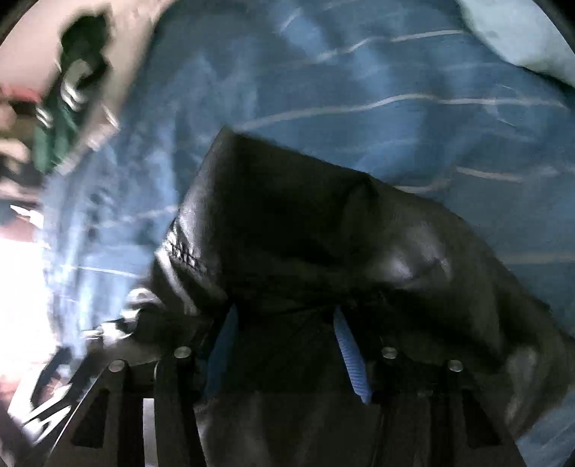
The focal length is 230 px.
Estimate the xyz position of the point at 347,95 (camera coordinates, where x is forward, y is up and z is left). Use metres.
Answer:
(0.151, 0.106, -0.046)

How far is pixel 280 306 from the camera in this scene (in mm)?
130

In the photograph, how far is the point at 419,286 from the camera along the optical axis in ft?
0.349

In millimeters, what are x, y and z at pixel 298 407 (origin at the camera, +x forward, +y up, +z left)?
(105, -99, -6)

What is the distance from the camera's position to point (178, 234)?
0.459 ft

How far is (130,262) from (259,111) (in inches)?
8.21

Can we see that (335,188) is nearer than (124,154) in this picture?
Yes

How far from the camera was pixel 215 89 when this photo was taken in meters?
0.197

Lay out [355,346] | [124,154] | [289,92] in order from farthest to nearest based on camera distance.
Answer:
[124,154], [289,92], [355,346]

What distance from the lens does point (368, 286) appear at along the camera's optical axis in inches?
4.69

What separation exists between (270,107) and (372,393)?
0.650 ft

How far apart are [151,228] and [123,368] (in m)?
0.179

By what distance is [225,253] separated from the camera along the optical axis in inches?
5.23

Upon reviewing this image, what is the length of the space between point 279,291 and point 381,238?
0.064 meters

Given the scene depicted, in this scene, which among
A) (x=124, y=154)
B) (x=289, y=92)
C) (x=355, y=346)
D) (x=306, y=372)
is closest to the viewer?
(x=355, y=346)

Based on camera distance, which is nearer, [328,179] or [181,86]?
[328,179]

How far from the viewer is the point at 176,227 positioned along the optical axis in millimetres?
141

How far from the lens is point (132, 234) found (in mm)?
222

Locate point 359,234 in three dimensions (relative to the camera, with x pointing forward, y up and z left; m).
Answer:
(0.123, 0.000, -0.040)

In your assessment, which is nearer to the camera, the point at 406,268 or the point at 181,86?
the point at 406,268

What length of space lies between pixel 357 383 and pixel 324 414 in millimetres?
52

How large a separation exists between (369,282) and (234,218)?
0.277 ft

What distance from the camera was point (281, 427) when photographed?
0.323ft
